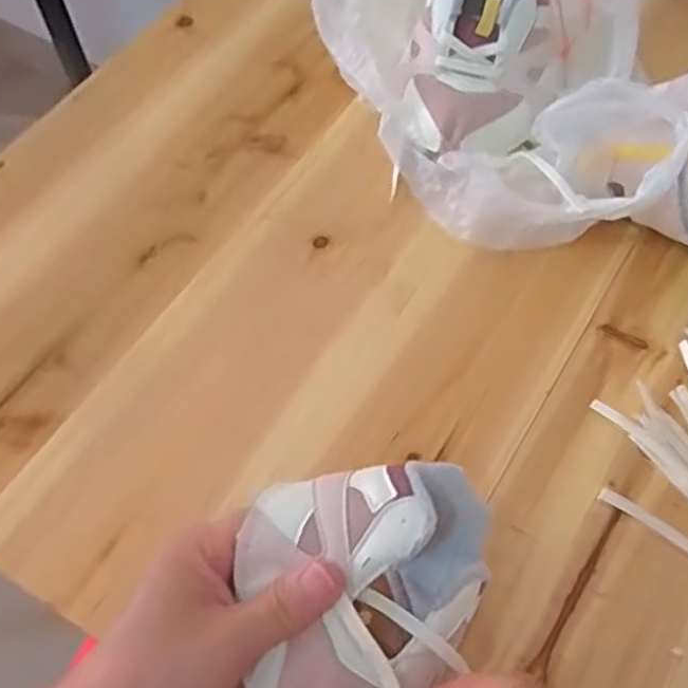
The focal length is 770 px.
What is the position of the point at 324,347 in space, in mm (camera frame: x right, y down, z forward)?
(-9, 2, 453)

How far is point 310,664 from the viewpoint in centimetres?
30.8

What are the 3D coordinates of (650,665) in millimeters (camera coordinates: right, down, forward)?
(147, 154, 353)

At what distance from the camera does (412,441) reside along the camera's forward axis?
0.424 metres

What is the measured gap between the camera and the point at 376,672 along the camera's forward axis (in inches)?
12.00

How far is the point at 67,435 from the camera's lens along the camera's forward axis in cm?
43.6

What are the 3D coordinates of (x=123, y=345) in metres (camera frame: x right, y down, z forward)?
(-0.125, 0.001, 0.462)

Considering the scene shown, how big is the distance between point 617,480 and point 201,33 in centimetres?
44.0

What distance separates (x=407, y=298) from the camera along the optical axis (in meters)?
0.468

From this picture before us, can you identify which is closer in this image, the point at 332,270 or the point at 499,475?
the point at 499,475

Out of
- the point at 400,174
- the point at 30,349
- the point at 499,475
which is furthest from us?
the point at 400,174

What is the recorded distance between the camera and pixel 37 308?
1.566ft

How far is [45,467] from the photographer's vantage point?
42.8cm

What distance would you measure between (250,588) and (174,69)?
0.398 m

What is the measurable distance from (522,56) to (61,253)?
0.313m

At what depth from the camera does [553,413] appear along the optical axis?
16.81 inches

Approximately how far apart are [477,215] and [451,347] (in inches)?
3.31

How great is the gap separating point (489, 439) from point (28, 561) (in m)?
0.245

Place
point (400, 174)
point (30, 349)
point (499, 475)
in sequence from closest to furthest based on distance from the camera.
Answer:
point (499, 475) < point (30, 349) < point (400, 174)

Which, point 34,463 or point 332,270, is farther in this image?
point 332,270

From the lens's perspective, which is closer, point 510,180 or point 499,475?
point 499,475

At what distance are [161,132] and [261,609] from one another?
354mm

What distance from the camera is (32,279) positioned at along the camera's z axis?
1.602 feet
